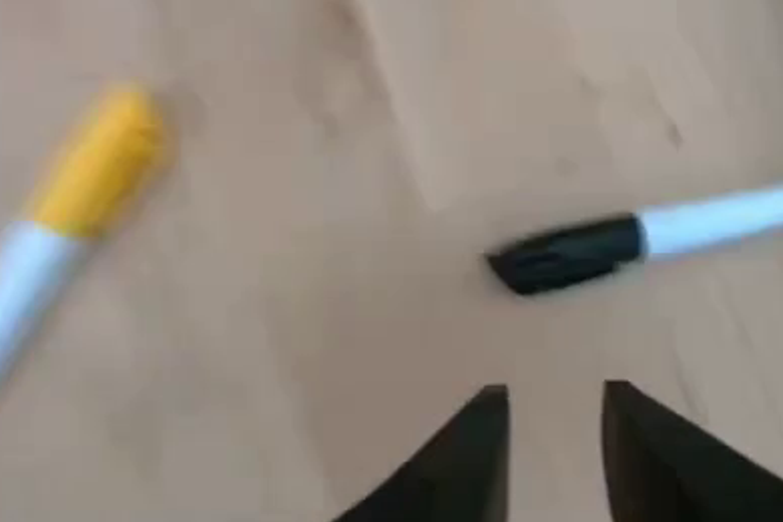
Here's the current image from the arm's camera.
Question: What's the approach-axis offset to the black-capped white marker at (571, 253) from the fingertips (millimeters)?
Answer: Around 48 millimeters

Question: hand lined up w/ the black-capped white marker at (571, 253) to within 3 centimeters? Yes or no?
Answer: Yes

